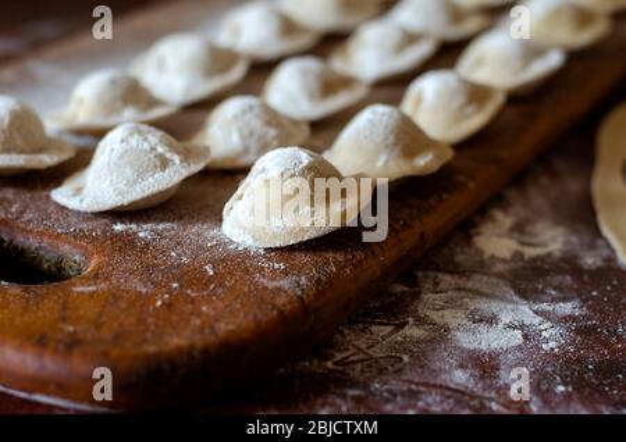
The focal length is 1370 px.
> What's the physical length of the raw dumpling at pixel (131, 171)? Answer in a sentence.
It's 0.048 m long.
